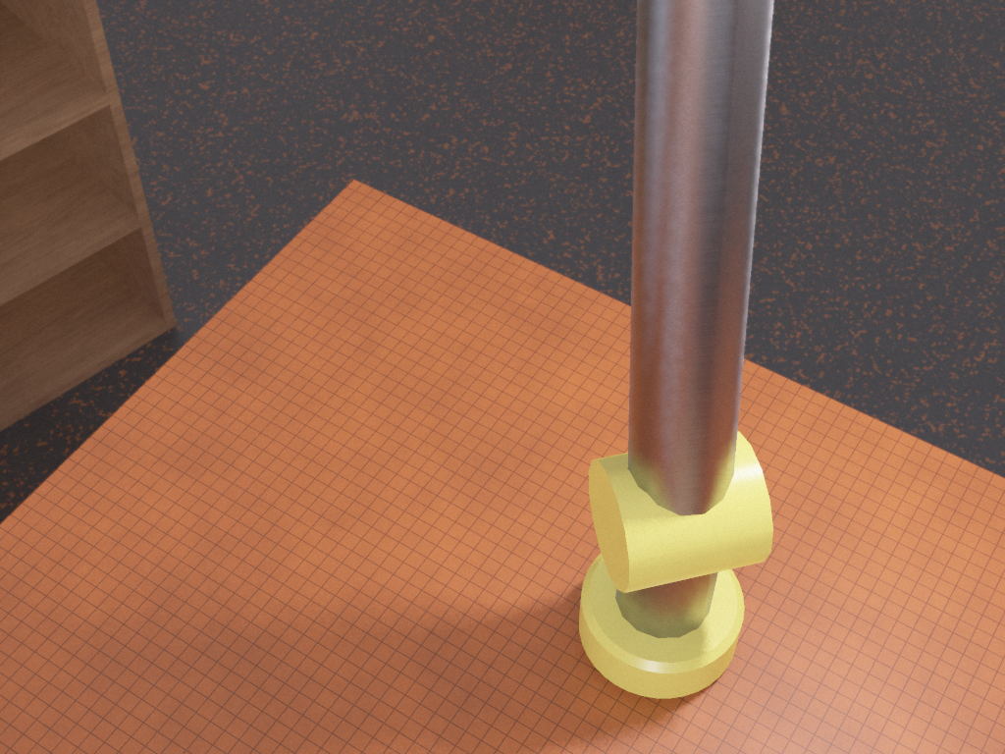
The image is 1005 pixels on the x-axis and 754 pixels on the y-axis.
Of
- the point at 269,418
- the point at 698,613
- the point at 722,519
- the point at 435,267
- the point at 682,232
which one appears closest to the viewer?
the point at 682,232

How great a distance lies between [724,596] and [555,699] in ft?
0.340

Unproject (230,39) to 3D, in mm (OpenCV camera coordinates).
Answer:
(-418, -517, 2254)

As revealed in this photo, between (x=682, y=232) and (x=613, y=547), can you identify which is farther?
(x=613, y=547)

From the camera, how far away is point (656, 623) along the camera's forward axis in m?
0.741

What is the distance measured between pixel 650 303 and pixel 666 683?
0.239 metres

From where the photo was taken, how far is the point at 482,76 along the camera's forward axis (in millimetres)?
2202

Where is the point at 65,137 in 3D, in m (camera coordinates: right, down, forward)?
(-0.527, -0.288, 1.773)

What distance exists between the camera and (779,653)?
2.576 feet

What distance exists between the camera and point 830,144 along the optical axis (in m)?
2.109

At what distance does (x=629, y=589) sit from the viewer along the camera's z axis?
2.263ft

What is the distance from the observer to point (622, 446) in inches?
34.35

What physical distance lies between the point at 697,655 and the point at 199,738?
0.258 meters

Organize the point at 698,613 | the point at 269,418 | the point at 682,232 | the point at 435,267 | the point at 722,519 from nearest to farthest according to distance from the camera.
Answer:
1. the point at 682,232
2. the point at 722,519
3. the point at 698,613
4. the point at 269,418
5. the point at 435,267

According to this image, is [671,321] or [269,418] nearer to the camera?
[671,321]

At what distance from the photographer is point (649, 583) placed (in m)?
0.689

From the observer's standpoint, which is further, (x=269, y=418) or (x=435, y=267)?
(x=435, y=267)

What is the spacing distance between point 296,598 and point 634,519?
0.227m

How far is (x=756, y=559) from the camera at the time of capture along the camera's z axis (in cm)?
69.7

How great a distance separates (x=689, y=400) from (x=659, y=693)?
20.3 cm

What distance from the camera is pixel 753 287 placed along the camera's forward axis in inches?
76.00

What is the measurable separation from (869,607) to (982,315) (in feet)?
3.914

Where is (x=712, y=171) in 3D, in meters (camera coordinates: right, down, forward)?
(0.079, -0.078, 0.554)
